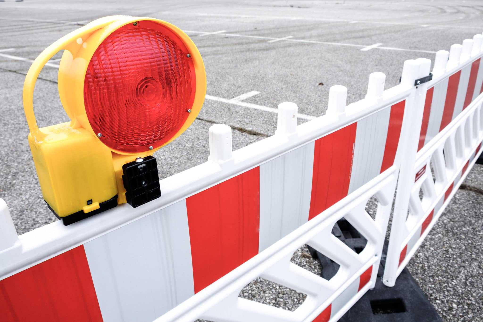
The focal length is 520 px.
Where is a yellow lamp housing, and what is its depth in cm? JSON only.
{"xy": [113, 112], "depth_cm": 71.4}
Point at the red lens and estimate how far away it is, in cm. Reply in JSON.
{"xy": [139, 87], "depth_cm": 72.0}
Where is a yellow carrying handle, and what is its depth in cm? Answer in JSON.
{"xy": [44, 61], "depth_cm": 66.6}
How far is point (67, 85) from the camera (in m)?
0.69
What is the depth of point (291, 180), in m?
1.05
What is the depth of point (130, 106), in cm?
72.0
